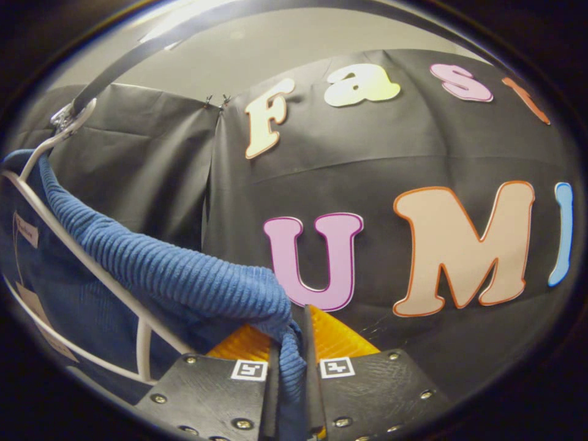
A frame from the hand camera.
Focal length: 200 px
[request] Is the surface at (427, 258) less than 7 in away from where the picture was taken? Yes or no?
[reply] no
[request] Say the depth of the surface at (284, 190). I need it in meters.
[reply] Maybe 0.546 m.
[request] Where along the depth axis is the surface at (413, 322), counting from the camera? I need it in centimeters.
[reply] Around 31.1 cm.
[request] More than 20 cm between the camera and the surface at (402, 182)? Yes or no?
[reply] yes
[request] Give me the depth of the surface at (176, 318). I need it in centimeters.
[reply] Roughly 10.9 cm.
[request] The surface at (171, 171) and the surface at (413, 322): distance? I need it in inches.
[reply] approx 37.8 in
